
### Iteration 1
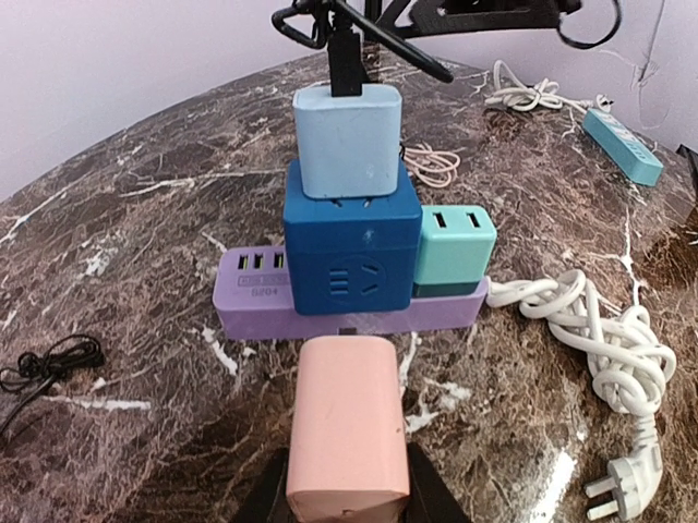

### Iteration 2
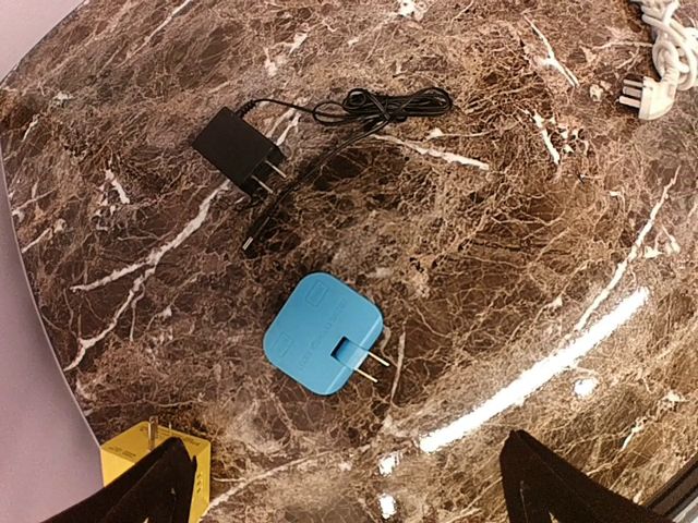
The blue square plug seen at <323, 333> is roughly 6 cm across.
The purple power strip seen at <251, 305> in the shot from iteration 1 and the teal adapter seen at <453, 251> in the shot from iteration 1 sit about 11 cm from each other.
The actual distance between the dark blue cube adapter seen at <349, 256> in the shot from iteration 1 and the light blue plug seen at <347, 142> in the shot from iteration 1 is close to 5 cm.
